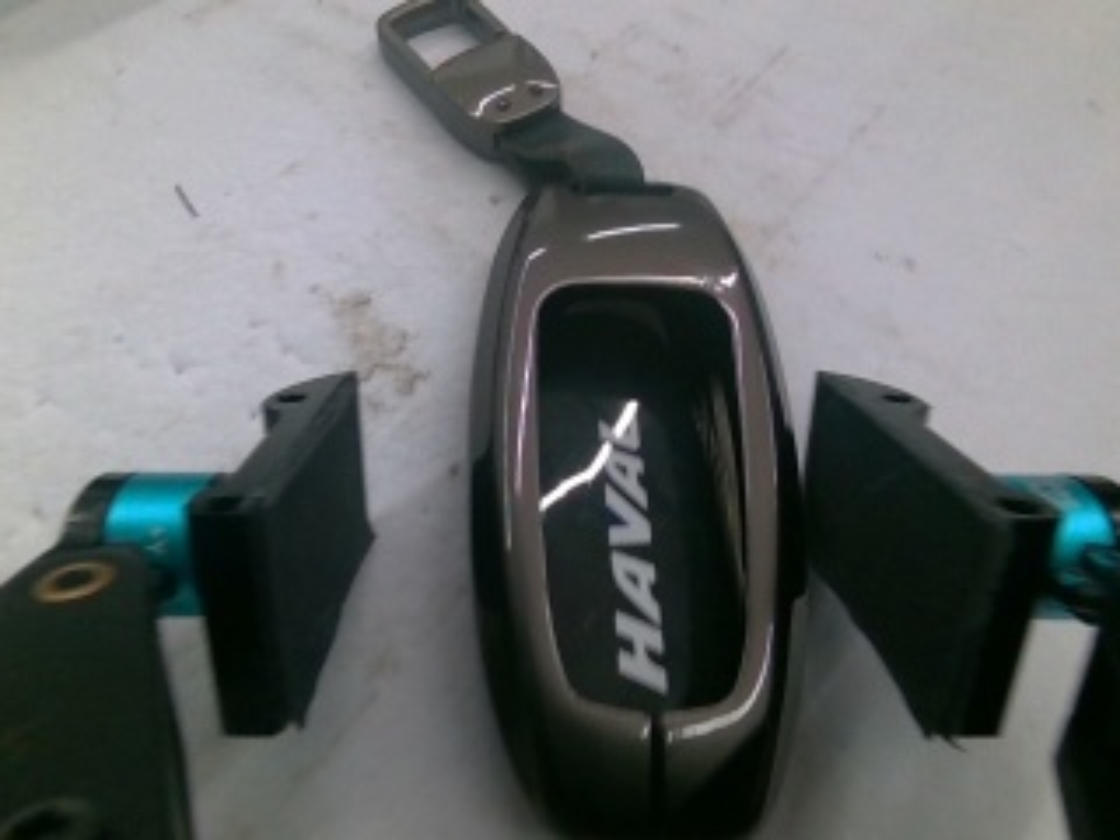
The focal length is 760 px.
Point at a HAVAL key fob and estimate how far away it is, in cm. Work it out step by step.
Pixel: (635, 446)
Edge pixels: (472, 433), (783, 382)
Span in pixels = √((783 − 472)² + (433 − 382)²) = 315 px
Actual span ≈ 3.7 cm
Depth = focal length × actual span ÷ span in pixels = 760 × 3.7 ÷ 315 = 8.9 cm
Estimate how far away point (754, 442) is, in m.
0.086
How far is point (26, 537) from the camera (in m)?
0.105
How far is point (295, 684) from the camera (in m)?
0.073
